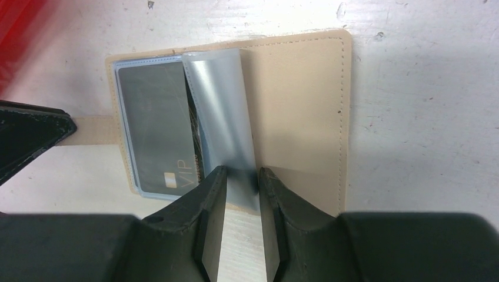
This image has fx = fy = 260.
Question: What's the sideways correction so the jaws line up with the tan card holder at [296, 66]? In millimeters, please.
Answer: For the tan card holder at [296, 66]: 29 mm to the right.

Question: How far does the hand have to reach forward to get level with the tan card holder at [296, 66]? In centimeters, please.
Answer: Estimated 3.4 cm.

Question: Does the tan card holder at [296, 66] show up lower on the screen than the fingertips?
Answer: No.

